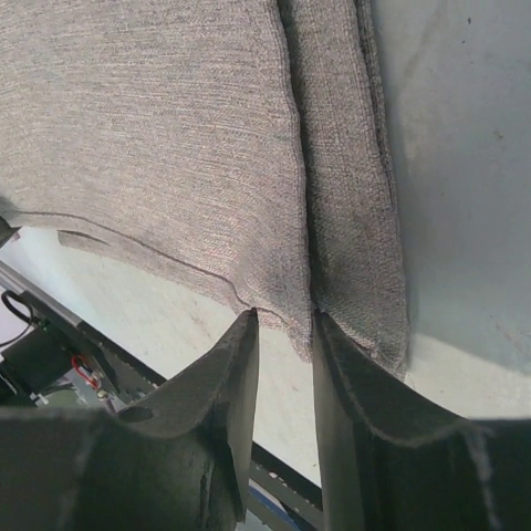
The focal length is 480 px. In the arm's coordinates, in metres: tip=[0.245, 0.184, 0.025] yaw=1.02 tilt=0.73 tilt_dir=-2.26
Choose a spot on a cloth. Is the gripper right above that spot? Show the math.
Cloth: pixel (124, 105)
Spot straight below the gripper: (296, 308)
Gap right in the image ~ -0.081 m
Gap up in the image ~ 0.040 m
Image right, in the arm's axes = (cos(yaw), sin(yaw)) = (cos(1.02), sin(1.02)) = (0.523, 0.852)
Image up, in the arm's axes = (-sin(yaw), cos(yaw)) = (-0.852, 0.523)
Move = gap right * image right + gap up * image up = -0.081 * (0.523, 0.852) + 0.040 * (-0.852, 0.523) = (-0.076, -0.048) m
Goal = tip + move = (0.245, 0.184) + (-0.076, -0.048) = (0.169, 0.136) m
Distance to move = sqrt((-0.076)**2 + (-0.048)**2) = 0.090 m
Lined up (within 0.02 m)? 0.090 >= 0.02, so no
